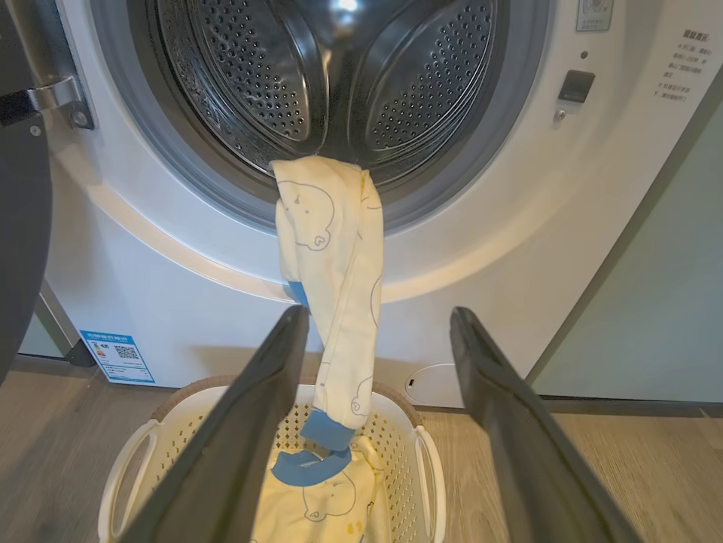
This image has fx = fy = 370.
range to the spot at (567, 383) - 20 inches.
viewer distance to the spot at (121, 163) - 13 inches.
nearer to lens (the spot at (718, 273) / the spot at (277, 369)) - The spot at (277, 369).
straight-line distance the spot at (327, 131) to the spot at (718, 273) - 17 inches.
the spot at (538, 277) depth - 15 inches.
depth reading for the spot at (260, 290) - 16 inches.
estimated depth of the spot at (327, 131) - 14 inches.
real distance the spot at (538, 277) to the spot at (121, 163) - 16 inches.
